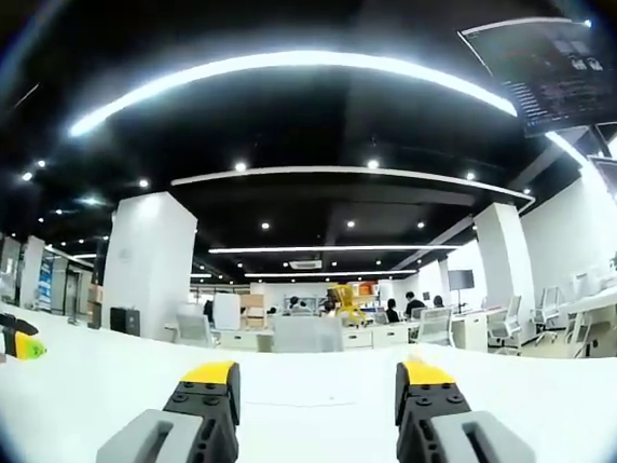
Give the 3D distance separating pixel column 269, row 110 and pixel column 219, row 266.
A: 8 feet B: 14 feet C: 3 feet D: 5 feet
B
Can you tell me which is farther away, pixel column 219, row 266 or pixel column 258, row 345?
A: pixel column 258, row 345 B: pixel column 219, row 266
B
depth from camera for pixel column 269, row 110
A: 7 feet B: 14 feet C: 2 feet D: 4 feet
A
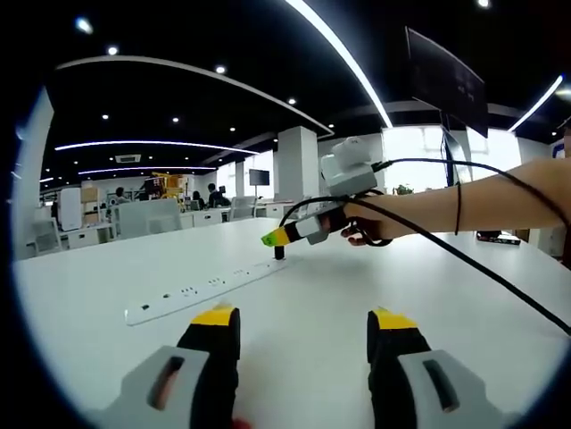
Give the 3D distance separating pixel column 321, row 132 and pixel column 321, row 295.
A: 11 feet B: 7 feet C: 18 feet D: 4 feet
C
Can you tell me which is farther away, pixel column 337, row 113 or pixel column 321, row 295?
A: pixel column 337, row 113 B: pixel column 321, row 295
A
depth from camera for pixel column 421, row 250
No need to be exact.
1 foot
